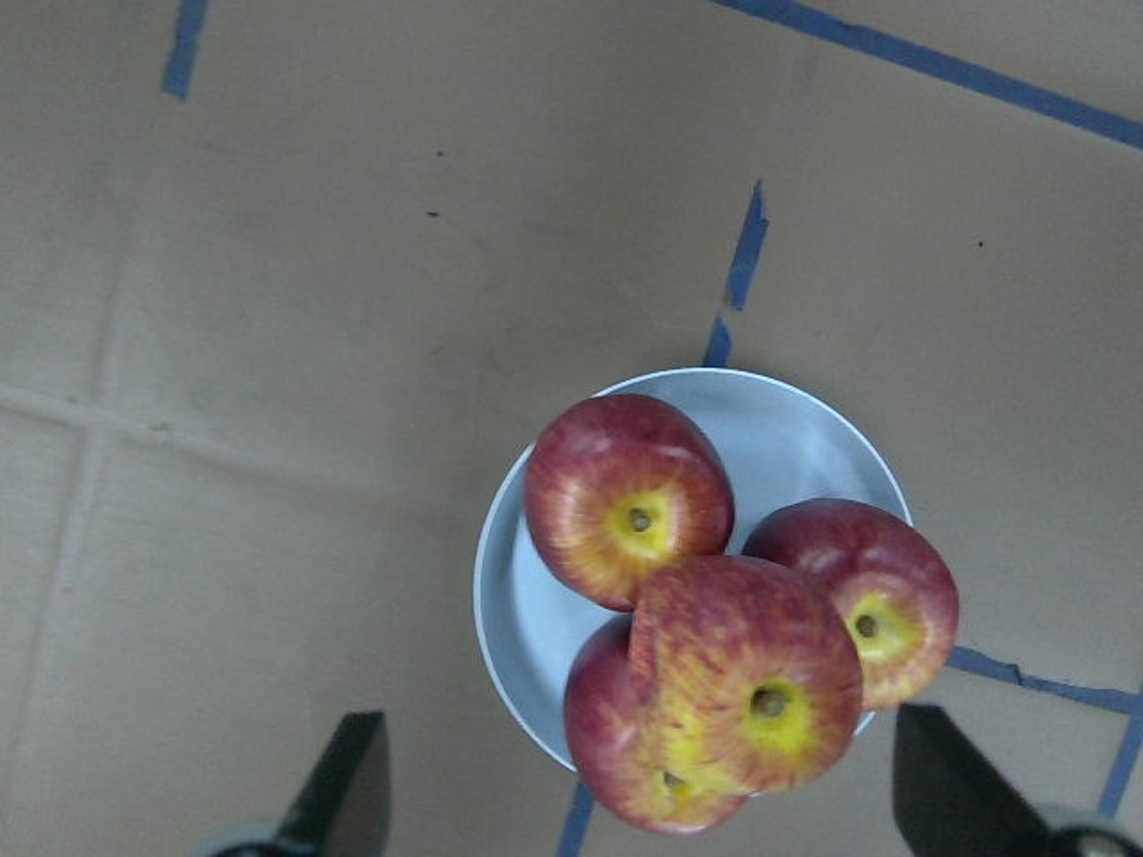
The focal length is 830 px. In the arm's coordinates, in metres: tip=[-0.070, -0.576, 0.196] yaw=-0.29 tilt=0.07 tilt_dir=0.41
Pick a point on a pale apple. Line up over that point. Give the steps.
Pale apple: at (743, 656)
Going straight down, the gripper lands at: (594, 583)
Error right in the picture ≈ 0.036 m
Error up in the picture ≈ -0.006 m
Picture right, in the arm's axes = (cos(yaw), sin(yaw)) = (cos(-0.29), sin(-0.29)) = (0.958, -0.286)
Picture up, in the arm's axes = (-sin(yaw), cos(yaw)) = (0.286, 0.958)
Move = error right × picture right + error up × picture up = 0.036 × (0.958, -0.286) + (-0.006) × (0.286, 0.958) = (0.033, -0.016) m
New position = tip + move = (-0.070, -0.576) + (0.033, -0.016) = (-0.037, -0.592) m
Distance to move = √(0.033² + (-0.016)²) = 0.037 m
Lined up before moving (within 0.02 m)? 0.037 ≥ 0.02, so no
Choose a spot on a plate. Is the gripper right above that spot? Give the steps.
Plate: at (788, 447)
Going straight down, the gripper lands at: (594, 583)
Error right in the picture ≈ 0.086 m
Error up in the picture ≈ 0.041 m
Picture right, in the arm's axes = (cos(yaw), sin(yaw)) = (cos(-0.29), sin(-0.29)) = (0.958, -0.286)
Picture up, in the arm's axes = (-sin(yaw), cos(yaw)) = (0.286, 0.958)
Move = error right × picture right + error up × picture up = 0.086 × (0.958, -0.286) + 0.041 × (0.286, 0.958) = (0.094, 0.015) m
New position = tip + move = (-0.070, -0.576) + (0.094, 0.015) = (0.024, -0.561) m
Distance to move = √(0.094² + 0.015²) = 0.095 m
Lined up (within 0.02 m)? 0.095 ≥ 0.02, so no
